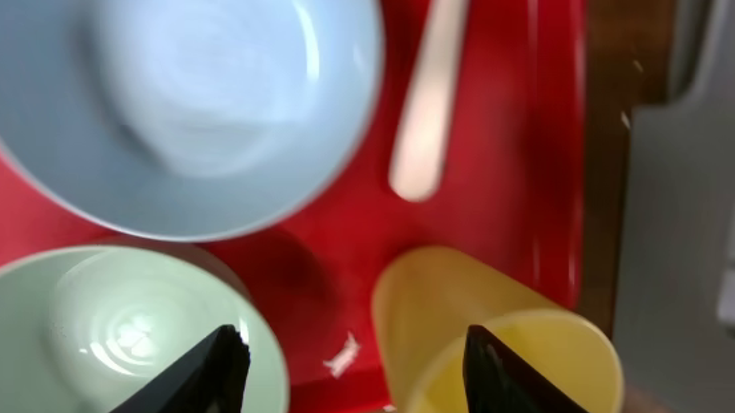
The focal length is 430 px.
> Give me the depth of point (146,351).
Its depth is about 19.1 centimetres.
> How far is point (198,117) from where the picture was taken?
Around 16.9 centimetres.
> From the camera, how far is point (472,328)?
Approximately 9.2 centimetres.
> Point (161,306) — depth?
Its depth is about 18.7 centimetres.
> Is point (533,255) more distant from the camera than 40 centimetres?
No.
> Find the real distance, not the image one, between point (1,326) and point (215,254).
~8.1 centimetres
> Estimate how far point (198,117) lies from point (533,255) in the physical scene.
Somewhere around 17.5 centimetres.
